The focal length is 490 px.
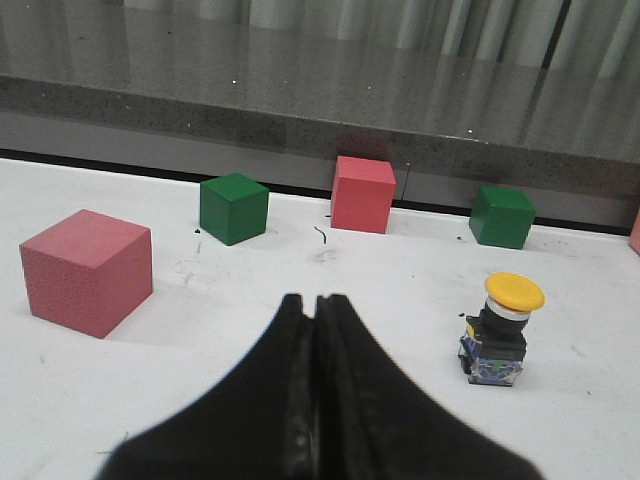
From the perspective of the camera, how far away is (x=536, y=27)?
3.621 ft

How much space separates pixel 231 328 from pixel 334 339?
289 millimetres

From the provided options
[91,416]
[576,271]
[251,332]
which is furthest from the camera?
[576,271]

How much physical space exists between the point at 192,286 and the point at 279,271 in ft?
0.255

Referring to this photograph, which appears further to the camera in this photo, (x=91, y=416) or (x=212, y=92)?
(x=212, y=92)

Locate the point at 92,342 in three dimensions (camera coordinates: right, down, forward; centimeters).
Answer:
(-15.5, 8.5, 33.6)

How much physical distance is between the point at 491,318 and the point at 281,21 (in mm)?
959

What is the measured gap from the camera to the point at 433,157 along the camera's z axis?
558mm

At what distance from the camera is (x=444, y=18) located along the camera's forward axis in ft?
3.652

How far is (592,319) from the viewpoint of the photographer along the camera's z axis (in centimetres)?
44.1

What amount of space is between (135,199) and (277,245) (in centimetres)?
16.8

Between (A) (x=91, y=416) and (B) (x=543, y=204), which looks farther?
(B) (x=543, y=204)

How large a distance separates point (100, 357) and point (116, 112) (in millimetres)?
314

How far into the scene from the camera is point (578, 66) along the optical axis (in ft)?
3.784

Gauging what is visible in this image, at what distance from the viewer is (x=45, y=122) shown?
55.4 centimetres

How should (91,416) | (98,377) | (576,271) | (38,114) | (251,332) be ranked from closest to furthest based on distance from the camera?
(91,416), (98,377), (251,332), (576,271), (38,114)

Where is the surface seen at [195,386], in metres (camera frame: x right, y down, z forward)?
(-0.080, 0.107, 0.314)

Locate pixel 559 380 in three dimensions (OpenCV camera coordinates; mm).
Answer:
(176, 120, 365)

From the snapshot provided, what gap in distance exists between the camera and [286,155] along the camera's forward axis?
0.566 m

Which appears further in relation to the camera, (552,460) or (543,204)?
(543,204)

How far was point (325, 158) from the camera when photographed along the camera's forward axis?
565mm

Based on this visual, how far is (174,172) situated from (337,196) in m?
0.209

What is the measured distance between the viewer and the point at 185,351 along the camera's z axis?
33.9cm
